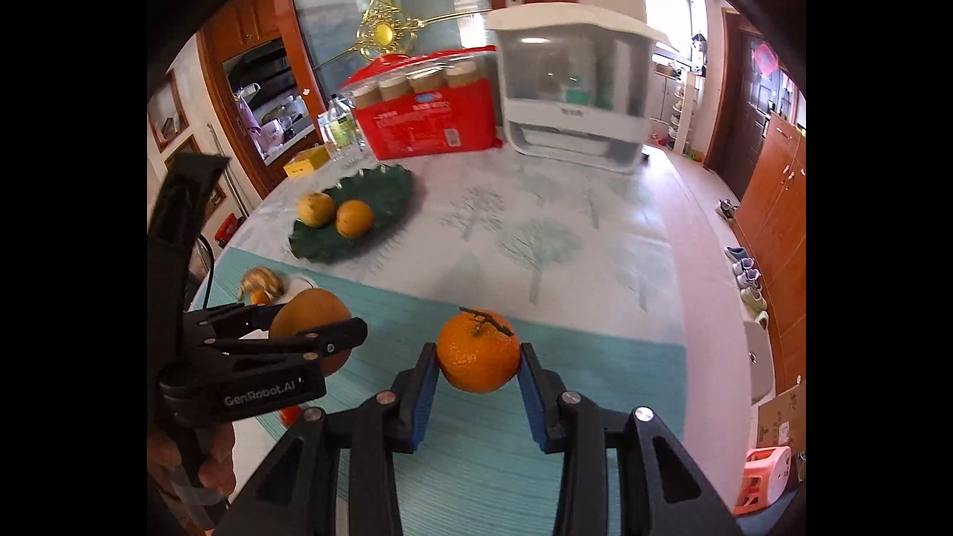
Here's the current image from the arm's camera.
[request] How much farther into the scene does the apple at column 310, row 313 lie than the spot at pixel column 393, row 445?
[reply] 6.2 cm.
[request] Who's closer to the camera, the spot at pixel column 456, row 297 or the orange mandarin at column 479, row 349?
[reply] The orange mandarin at column 479, row 349.
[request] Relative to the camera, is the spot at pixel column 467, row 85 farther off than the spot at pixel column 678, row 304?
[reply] Yes.
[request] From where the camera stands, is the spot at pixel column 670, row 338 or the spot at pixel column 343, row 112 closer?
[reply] The spot at pixel column 670, row 338.
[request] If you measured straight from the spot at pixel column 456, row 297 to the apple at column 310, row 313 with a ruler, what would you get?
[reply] 15.2 cm.
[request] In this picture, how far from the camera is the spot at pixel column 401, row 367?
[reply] 22.0 cm.
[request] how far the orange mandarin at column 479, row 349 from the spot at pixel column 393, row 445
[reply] 5.2 cm.
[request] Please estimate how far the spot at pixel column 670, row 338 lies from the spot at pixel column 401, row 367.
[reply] 26.6 cm.
